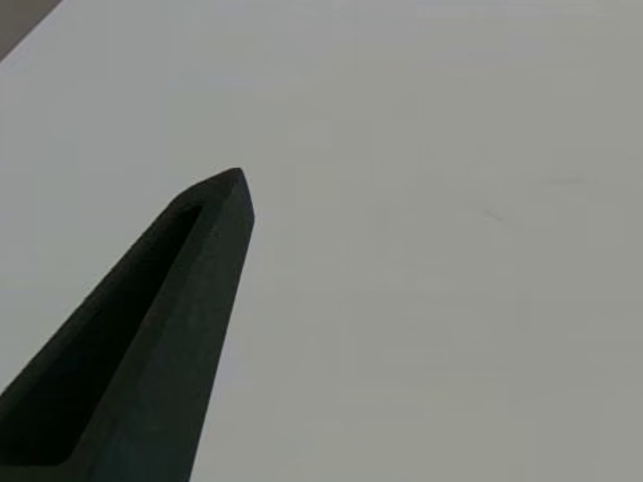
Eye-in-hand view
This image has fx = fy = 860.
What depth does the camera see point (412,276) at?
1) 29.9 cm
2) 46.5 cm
1
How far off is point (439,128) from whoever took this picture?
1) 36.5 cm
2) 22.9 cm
1
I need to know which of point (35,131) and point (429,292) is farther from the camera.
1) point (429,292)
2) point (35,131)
2
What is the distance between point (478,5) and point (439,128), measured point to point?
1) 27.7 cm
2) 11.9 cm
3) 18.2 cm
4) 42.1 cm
2
